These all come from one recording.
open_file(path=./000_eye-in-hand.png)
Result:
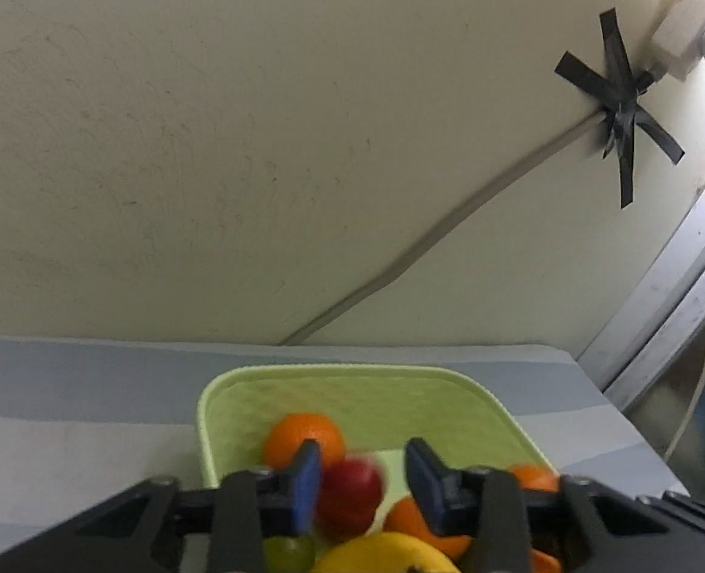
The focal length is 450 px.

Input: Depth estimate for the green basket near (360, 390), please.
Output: roughly 234 mm
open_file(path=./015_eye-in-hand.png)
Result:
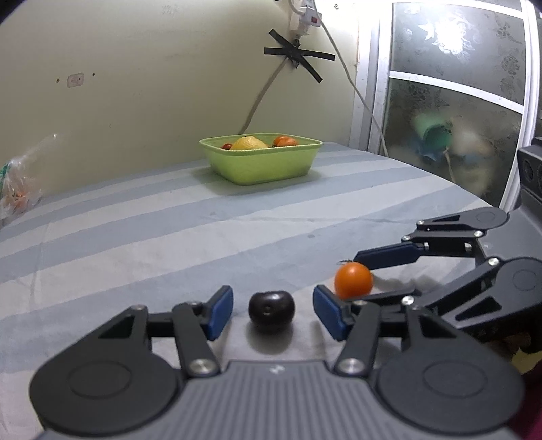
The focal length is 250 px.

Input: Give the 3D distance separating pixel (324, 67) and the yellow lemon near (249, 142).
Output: roughly 448 mm
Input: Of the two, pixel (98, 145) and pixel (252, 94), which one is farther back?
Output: pixel (252, 94)
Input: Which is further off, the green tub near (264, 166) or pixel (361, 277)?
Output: the green tub near (264, 166)
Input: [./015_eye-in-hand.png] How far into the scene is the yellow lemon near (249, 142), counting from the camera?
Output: roughly 363 mm
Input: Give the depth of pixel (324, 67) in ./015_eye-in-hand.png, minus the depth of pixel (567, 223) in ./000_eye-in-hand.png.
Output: 232 mm
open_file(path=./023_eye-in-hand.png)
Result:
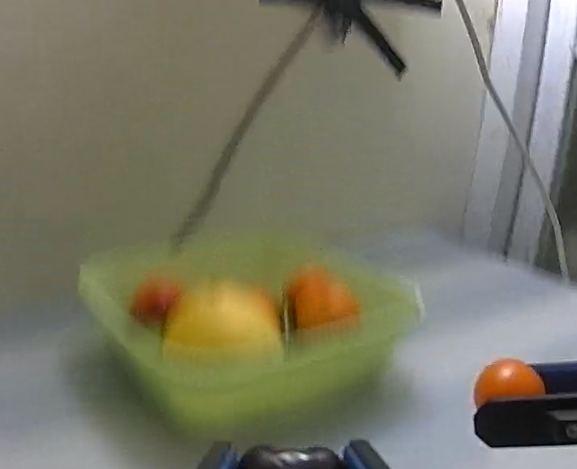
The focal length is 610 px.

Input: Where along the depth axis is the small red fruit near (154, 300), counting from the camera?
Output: roughly 390 mm
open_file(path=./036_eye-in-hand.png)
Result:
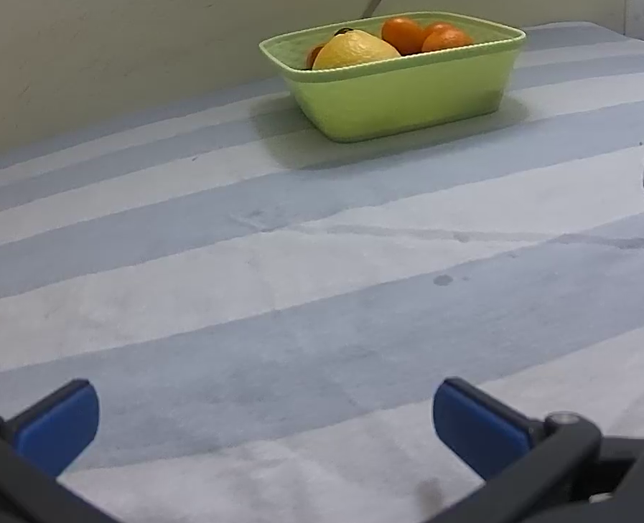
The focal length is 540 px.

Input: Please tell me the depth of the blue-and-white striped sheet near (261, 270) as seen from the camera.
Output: roughly 254 mm
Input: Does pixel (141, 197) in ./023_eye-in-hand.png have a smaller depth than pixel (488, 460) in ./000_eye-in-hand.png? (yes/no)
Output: no
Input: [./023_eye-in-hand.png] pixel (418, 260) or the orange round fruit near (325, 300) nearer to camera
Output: the orange round fruit near (325, 300)
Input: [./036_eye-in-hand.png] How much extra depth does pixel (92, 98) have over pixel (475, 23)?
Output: roughly 104 mm
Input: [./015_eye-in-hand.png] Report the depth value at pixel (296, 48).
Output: roughly 521 mm
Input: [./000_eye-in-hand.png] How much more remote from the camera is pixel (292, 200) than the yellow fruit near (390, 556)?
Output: roughly 124 mm
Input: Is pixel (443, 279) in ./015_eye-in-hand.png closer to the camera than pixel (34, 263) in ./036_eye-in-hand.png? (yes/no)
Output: yes
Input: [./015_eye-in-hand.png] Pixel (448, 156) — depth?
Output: roughly 579 mm
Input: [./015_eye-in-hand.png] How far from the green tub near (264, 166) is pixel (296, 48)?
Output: roughly 419 mm
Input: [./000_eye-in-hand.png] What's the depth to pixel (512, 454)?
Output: roughly 234 mm
